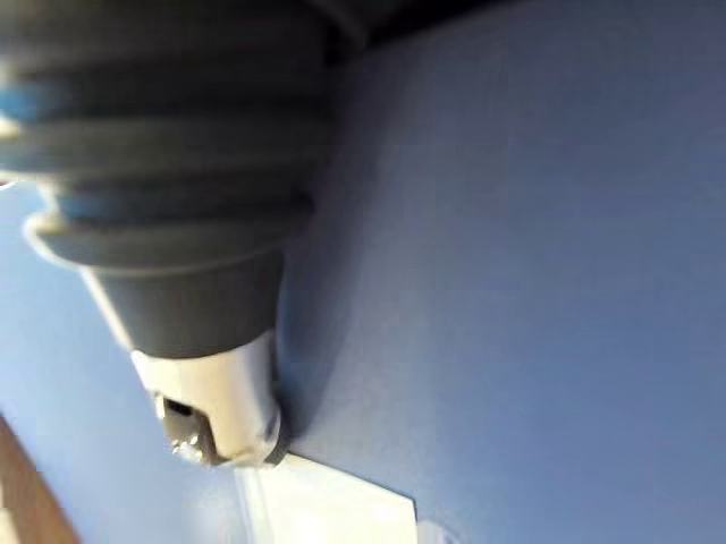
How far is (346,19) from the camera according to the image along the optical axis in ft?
0.29

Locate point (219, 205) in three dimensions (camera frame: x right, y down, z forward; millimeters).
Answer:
(-27, -16, 68)

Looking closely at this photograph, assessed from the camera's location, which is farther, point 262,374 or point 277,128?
point 262,374

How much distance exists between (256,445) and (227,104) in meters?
0.10

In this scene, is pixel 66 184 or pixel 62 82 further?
pixel 66 184

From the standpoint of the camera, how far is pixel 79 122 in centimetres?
6.1

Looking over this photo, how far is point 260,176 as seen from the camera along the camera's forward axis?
71 millimetres

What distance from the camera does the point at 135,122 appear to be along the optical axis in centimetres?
6.2

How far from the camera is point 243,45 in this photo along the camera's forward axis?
0.07m

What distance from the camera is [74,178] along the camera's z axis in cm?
7.4

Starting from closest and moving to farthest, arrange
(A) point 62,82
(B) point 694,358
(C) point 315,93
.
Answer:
(A) point 62,82 < (C) point 315,93 < (B) point 694,358

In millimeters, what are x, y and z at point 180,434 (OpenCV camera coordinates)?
(-59, 51, 116)

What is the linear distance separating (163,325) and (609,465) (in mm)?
156

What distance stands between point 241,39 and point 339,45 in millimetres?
23

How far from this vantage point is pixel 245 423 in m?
0.11

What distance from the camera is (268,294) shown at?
0.307ft

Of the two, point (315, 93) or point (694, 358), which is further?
point (694, 358)

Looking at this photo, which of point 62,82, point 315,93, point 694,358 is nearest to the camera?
point 62,82

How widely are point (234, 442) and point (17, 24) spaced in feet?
0.44

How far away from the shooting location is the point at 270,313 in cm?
9.8

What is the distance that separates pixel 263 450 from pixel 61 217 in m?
0.09

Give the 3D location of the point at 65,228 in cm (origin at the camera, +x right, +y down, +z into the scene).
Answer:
(-6.3, -1.3, 7.4)

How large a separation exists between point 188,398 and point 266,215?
0.228ft
